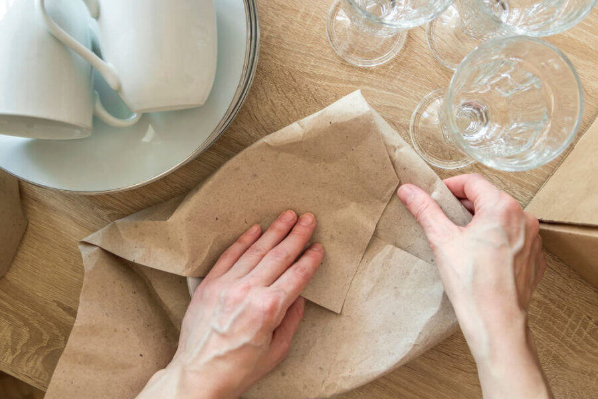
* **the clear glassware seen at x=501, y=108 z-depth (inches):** 17.2
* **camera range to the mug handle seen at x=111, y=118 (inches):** 15.3
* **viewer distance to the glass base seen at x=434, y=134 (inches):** 18.1
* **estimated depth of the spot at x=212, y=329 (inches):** 17.3
